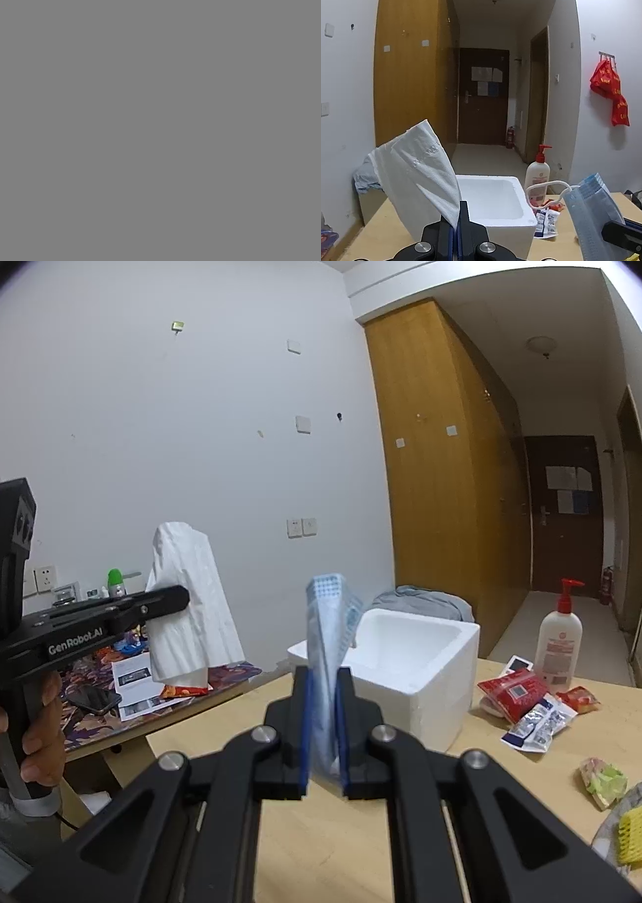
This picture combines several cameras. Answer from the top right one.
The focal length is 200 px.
1. hey which is further back, the spot at column 478, row 93 or the white tissue at column 422, row 176
The spot at column 478, row 93.
2. Is the white foam box at column 498, row 209 less than 0.2 meters from the camera? Write 1 for yes and 0 for no.
0
3. What depth would a depth sensor at the camera report for the spot at column 441, row 199, in m?
0.10 meters.
4. which is nearer, the spot at column 557, row 203 or the spot at column 479, row 174
The spot at column 557, row 203.
